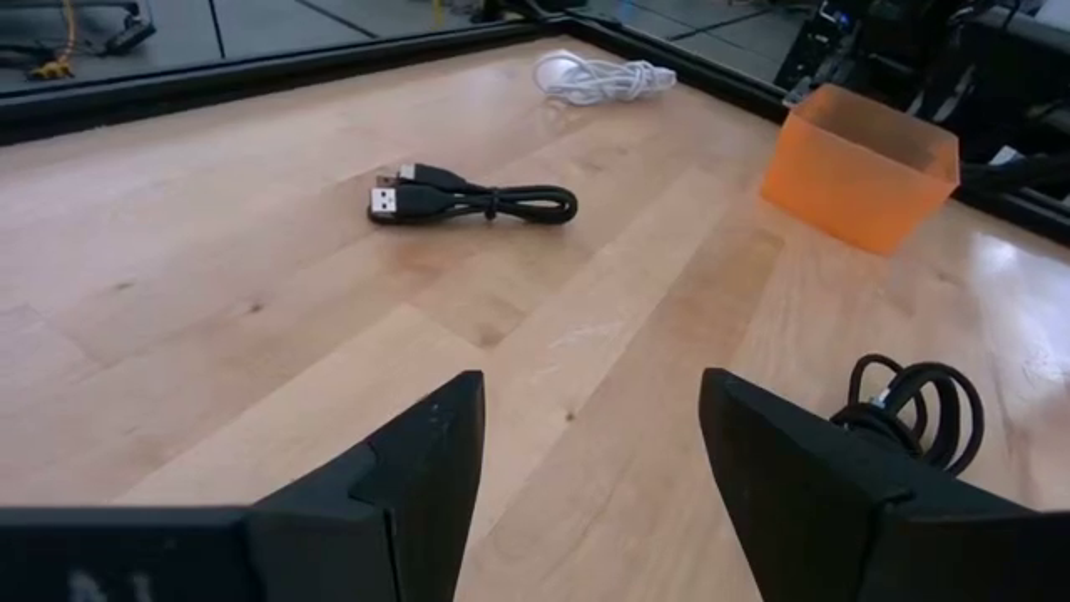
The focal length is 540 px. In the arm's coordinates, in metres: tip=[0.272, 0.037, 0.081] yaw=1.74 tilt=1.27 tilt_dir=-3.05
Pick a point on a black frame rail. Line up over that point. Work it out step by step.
Black frame rail: pixel (76, 106)
Going straight down, the gripper lands at: (492, 599)
Gap right in the image ≈ -0.250 m
Gap up in the image ≈ 0.217 m
Image right, in the arm's axes = (cos(yaw), sin(yaw)) = (cos(1.74), sin(1.74)) = (-0.168, 0.986)
Image up, in the arm's axes = (-sin(yaw), cos(yaw)) = (-0.986, -0.168)
Move = gap right · image right + gap up · image up = -0.250 · (-0.168, 0.986) + 0.217 · (-0.986, -0.168) = (-0.172, -0.283) m
Goal = tip + move = (0.272, 0.037) + (-0.172, -0.283) = (0.100, -0.246) m
Distance to move = √((-0.172)² + (-0.283)²) = 0.331 m
Lined up before moving (within 0.02 m)? 0.331 ≥ 0.02, so no
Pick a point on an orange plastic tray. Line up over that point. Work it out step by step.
Orange plastic tray: pixel (863, 168)
Going straight down, the gripper lands at: (492, 599)
Gap right in the image ≈ 0.232 m
Gap up in the image ≈ 0.292 m
Image right, in the arm's axes = (cos(yaw), sin(yaw)) = (cos(1.74), sin(1.74)) = (-0.168, 0.986)
Image up, in the arm's axes = (-sin(yaw), cos(yaw)) = (-0.986, -0.168)
Move = gap right · image right + gap up · image up = 0.232 · (-0.168, 0.986) + 0.292 · (-0.986, -0.168) = (-0.327, 0.180) m
Goal = tip + move = (0.272, 0.037) + (-0.327, 0.180) = (-0.055, 0.217) m
Distance to move = √((-0.327)² + 0.180²) = 0.373 m
Lined up before moving (within 0.02 m)? 0.373 ≥ 0.02, so no
